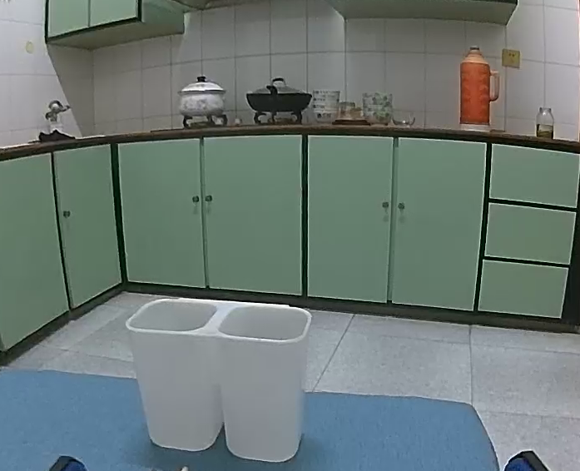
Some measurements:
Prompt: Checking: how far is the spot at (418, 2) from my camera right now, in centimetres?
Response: 201.0

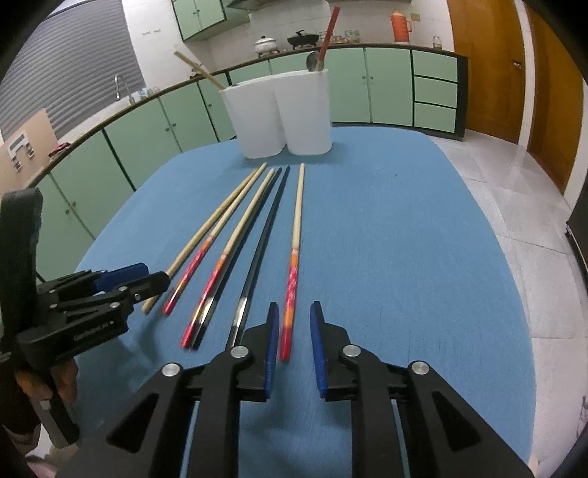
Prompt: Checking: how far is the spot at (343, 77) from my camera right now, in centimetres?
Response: 141.1

